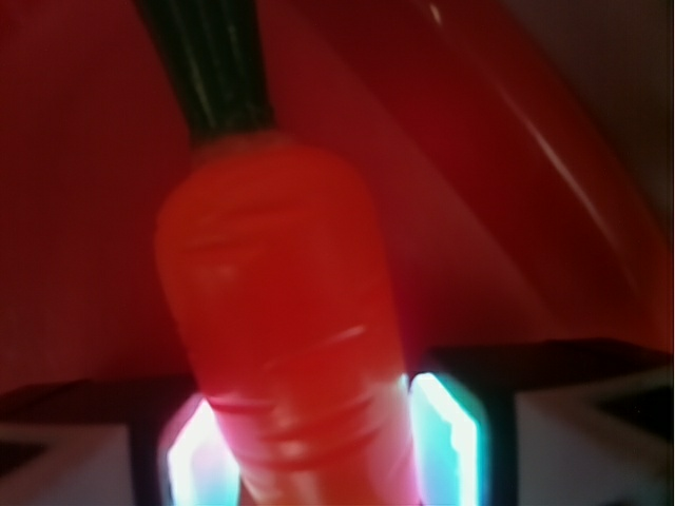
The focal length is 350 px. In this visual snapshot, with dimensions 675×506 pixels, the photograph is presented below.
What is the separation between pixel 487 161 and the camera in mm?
73

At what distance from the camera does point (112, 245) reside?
0.08 meters

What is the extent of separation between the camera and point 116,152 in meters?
0.08

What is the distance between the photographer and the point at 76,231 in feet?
0.25
